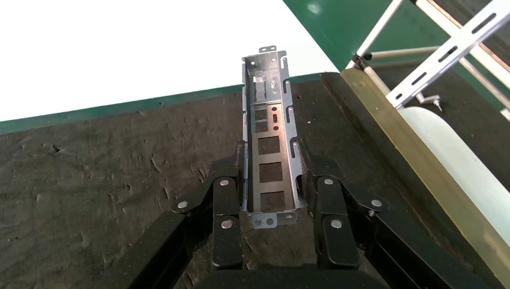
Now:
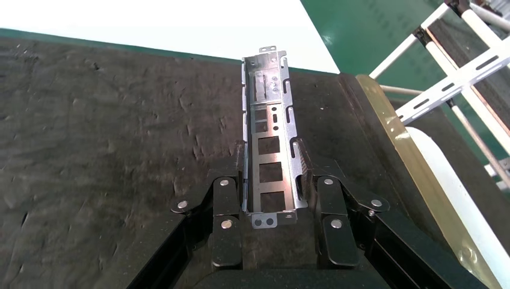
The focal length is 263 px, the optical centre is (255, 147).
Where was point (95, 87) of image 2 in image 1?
[58, 173]
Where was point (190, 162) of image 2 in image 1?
hidden
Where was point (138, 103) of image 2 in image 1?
[107, 178]
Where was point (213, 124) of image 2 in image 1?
[192, 179]
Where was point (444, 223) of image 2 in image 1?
[461, 220]
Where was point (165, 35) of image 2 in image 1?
[131, 77]
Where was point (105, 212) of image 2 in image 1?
out of view
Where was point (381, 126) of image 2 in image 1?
[377, 126]
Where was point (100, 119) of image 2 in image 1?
[68, 210]
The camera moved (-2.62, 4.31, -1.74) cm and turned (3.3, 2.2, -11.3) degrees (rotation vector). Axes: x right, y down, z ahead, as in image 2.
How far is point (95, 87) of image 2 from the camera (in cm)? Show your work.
Same point in image 1: (58, 173)
Lens distortion: small
Without the rotation = (58, 173) rotated by (-3.3, -2.2, 11.3) degrees = (38, 148)
Disparity in y = 148 - 87 = 61 px
Pixels from centre = 148 - 147 = 1 px
Depth = (focal length * move down - pixels from centre * move ahead) / disparity = (263 * 4.31 - 1 * (-1.74)) / 61 = (1133.53 - (-1.74)) / 61 = 1135.27 / 61 = 18.6 cm
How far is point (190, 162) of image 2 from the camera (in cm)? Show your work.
Same point in image 1: hidden, so can't triangulate
Depth by eye: about 18.8 cm
